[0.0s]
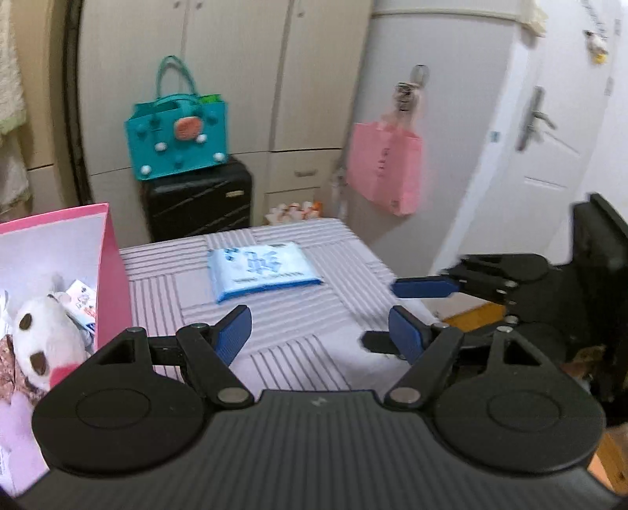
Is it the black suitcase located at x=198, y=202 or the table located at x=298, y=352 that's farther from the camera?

The black suitcase.

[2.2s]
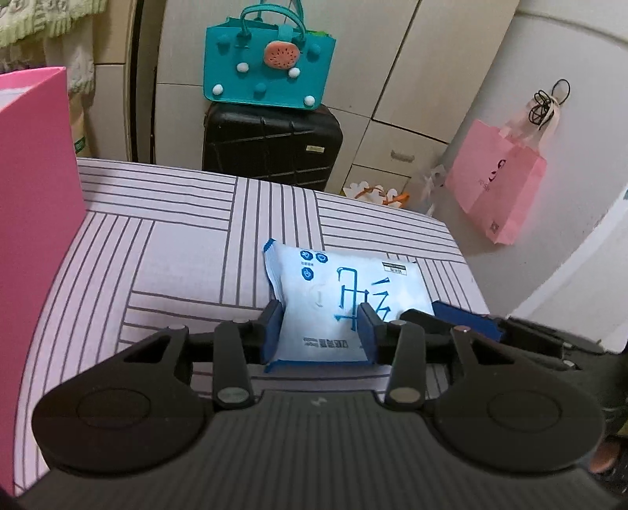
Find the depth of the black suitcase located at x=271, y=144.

Around 0.687 meters.

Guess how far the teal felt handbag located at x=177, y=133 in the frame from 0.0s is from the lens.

Around 0.692 meters.

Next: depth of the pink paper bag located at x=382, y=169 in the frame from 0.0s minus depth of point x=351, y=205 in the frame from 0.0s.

Around -0.311 meters.

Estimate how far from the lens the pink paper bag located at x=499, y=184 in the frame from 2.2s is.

Around 0.670 meters.

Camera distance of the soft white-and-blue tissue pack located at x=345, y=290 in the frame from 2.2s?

Around 0.175 meters.

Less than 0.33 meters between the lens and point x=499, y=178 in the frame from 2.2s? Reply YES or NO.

NO.

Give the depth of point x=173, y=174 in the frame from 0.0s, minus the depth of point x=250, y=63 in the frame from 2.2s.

0.212 meters.

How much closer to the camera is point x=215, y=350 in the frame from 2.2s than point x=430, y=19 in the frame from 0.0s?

0.628 meters.

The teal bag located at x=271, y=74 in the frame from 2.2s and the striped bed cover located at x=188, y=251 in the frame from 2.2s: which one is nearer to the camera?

The striped bed cover.

